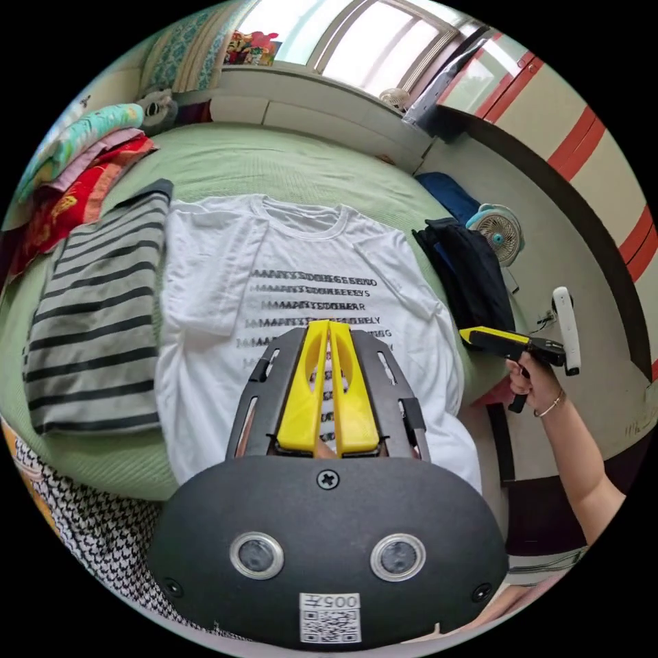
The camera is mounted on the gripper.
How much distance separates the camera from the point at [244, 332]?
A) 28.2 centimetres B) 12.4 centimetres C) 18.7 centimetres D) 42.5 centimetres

A)

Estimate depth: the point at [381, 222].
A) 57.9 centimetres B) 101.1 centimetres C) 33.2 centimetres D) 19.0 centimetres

A)

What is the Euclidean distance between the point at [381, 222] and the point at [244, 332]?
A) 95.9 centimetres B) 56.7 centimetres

B)

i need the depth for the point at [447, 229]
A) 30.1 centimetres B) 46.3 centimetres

B)

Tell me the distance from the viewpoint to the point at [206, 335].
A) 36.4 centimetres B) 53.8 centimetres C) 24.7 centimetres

C)

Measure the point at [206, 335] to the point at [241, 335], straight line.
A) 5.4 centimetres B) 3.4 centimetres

A)

